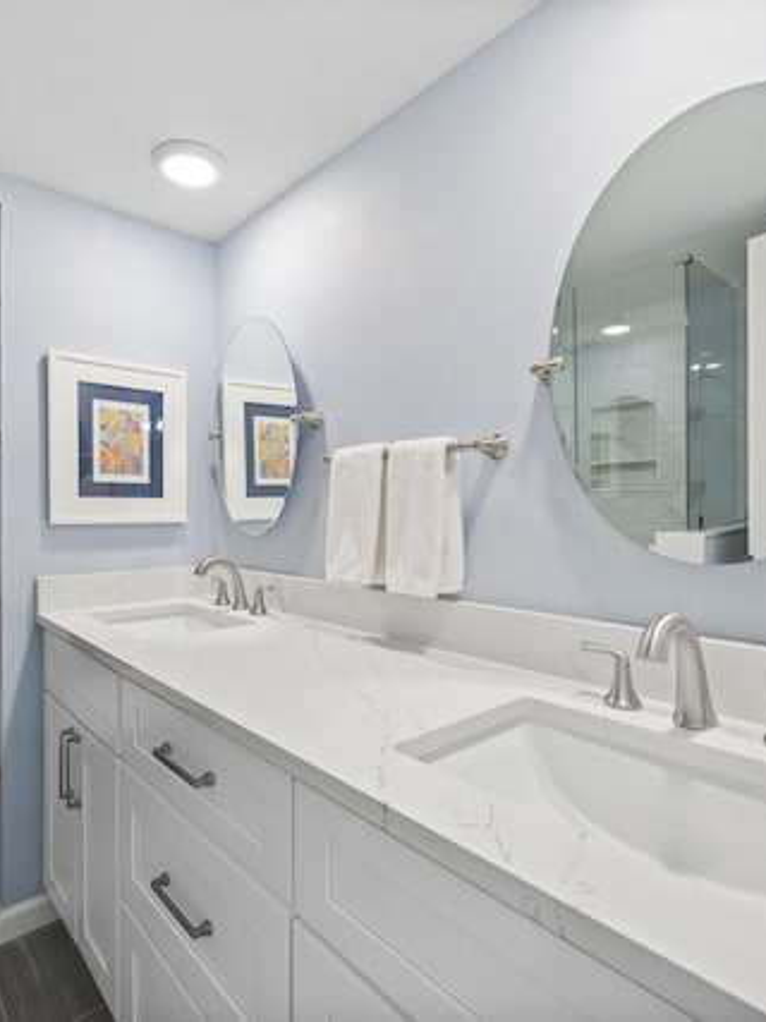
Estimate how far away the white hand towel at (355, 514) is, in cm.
146.1
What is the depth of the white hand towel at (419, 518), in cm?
131.4
